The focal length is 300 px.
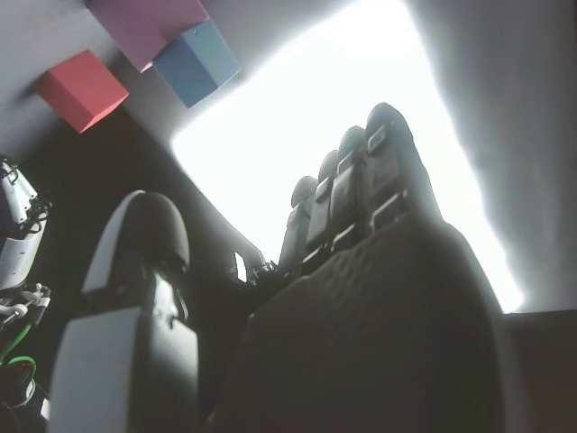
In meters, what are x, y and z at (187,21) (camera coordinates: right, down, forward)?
(-0.105, -0.181, 0.254)

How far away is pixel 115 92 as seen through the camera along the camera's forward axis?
364mm

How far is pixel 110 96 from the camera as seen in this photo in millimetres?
358

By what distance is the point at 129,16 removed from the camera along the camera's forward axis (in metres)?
0.237

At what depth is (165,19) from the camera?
0.242 m

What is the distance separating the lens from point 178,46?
0.824ft

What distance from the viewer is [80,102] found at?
33.4 cm

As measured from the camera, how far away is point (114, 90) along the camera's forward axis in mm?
363

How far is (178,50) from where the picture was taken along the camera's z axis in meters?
0.253

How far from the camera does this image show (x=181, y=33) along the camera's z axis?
0.246 m
